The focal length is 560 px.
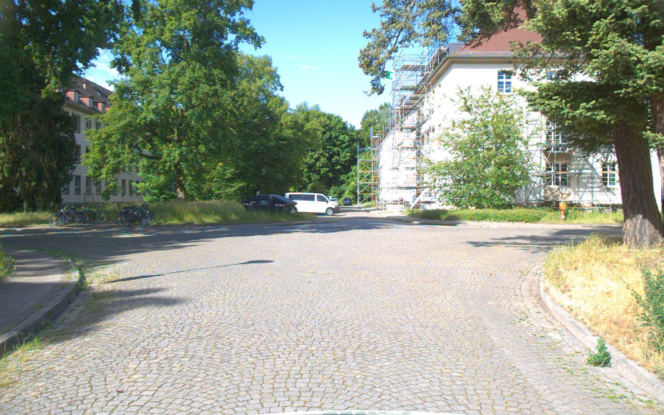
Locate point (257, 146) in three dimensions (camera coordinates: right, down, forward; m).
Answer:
(-9.62, -6.69, 67.47)

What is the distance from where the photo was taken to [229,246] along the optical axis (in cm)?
1710

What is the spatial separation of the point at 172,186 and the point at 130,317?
59.1 meters

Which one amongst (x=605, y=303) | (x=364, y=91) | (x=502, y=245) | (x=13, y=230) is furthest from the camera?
(x=13, y=230)

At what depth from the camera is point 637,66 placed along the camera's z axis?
923 cm

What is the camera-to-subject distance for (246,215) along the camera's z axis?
3482 centimetres

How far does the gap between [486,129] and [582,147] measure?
24062 millimetres

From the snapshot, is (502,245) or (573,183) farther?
(573,183)

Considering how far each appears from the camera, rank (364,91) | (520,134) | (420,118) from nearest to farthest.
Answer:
(364,91) → (520,134) → (420,118)

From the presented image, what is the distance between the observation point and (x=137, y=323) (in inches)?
272

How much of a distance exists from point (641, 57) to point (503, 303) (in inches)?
184

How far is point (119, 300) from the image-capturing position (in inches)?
341

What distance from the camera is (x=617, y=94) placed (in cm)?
1025

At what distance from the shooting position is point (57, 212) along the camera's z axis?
31797 mm

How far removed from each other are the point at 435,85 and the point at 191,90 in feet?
72.2

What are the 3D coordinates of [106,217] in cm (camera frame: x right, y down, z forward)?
(-1598, 85, 3860)

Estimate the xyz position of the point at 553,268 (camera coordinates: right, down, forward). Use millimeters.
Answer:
(3916, 1110, 10138)

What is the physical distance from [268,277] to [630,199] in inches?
307

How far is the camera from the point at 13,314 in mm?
7384

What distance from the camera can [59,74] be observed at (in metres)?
25.2

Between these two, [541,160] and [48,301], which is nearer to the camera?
[48,301]

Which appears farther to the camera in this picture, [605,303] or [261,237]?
[261,237]

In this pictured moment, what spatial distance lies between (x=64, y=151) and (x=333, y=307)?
34.8 m
